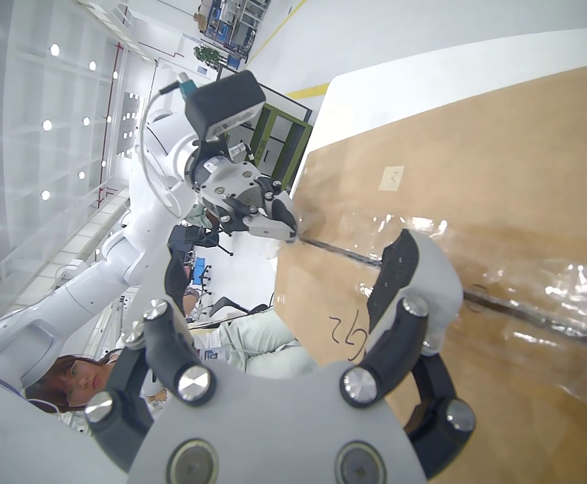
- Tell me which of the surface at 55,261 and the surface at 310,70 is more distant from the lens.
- the surface at 55,261
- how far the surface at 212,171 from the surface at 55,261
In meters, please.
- around 6.99 m
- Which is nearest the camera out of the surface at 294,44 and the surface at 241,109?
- the surface at 241,109
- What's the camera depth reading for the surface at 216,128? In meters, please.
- around 0.18 m
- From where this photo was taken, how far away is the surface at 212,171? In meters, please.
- around 0.25 m
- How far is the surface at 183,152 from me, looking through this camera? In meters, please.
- around 0.26 m
